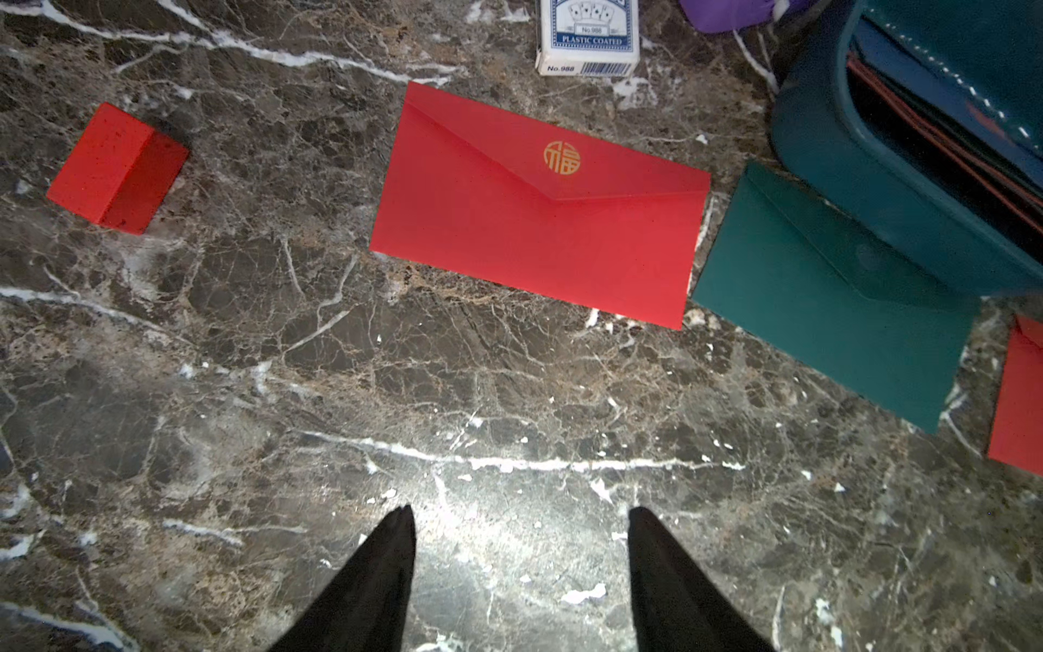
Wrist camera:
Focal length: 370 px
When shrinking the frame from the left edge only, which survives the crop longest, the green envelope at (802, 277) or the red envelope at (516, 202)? The green envelope.
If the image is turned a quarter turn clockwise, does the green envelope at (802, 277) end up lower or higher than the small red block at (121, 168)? Lower.
